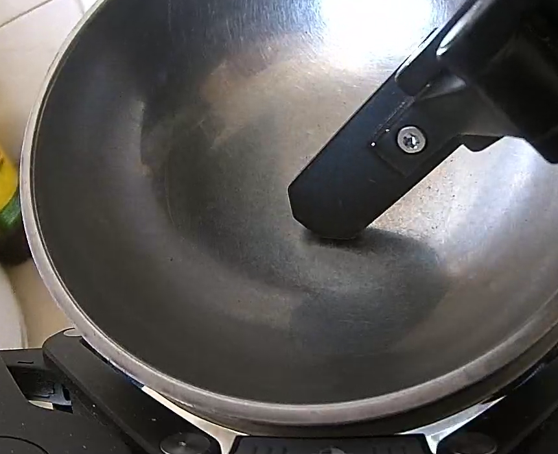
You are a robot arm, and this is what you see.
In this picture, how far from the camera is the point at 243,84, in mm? around 130 millimeters
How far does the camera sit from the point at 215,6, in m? around 0.119 meters
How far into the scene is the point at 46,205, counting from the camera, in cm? around 9.4 centimeters
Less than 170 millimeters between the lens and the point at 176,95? yes
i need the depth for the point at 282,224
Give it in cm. around 12.6 centimeters
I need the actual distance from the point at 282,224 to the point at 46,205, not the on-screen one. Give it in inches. around 2.4 inches
